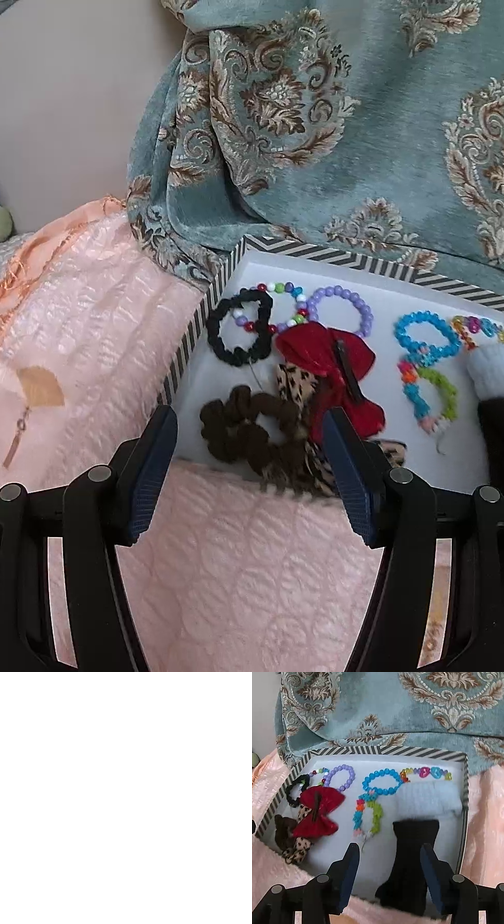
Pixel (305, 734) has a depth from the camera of 37 cm.
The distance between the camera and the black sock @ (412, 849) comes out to 16 cm.
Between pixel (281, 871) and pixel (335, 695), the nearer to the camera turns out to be pixel (281, 871).
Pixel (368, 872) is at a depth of 19 cm.
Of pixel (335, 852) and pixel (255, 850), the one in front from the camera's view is pixel (335, 852).
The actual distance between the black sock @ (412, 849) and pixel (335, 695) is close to 33 cm.
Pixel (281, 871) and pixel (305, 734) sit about 33 cm from each other.
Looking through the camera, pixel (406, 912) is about 12 cm away.
